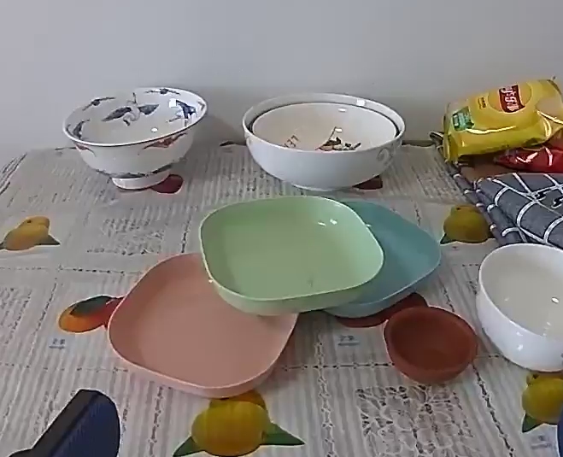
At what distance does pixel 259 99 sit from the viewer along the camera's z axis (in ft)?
2.405

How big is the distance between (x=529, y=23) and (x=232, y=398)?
0.674 metres

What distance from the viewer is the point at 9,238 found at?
543mm

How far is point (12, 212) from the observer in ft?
1.936

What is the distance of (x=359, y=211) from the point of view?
0.539 m

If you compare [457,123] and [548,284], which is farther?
[457,123]

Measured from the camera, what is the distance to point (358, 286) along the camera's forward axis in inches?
15.31

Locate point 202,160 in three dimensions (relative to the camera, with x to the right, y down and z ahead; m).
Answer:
(-0.107, -0.091, 0.693)

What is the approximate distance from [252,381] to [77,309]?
19.4 cm

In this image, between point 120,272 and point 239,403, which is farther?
point 120,272

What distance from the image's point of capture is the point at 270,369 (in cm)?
36.4

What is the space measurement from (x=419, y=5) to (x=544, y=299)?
1.507 ft

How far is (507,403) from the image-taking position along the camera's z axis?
0.357m

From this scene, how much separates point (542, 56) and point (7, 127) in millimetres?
830

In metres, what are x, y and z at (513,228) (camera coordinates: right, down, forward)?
(0.236, -0.001, 0.503)

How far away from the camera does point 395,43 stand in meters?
0.702

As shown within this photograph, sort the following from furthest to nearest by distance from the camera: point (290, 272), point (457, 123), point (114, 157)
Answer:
1. point (457, 123)
2. point (114, 157)
3. point (290, 272)

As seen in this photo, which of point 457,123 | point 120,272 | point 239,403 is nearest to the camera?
point 239,403

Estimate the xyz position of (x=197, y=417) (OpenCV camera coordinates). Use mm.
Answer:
(-62, 135, 359)

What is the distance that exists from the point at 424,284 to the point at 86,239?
352 mm

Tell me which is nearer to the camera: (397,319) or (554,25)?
(397,319)

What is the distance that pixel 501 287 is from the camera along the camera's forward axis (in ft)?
1.364

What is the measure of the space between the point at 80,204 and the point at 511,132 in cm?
53.9
